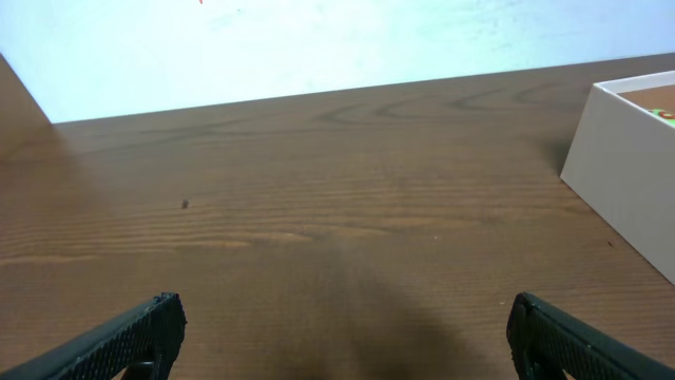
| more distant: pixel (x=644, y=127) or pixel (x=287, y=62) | pixel (x=287, y=62) |
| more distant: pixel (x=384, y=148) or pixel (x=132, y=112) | pixel (x=132, y=112) |
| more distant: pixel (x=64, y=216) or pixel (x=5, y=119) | pixel (x=5, y=119) |
